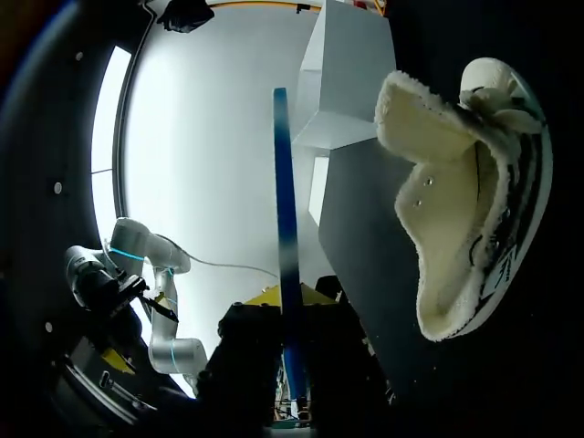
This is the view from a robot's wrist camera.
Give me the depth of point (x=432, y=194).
11.7 cm
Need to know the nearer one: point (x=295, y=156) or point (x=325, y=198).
point (x=325, y=198)
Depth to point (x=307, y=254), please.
181.9 cm
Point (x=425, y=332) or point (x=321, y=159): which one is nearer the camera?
point (x=425, y=332)
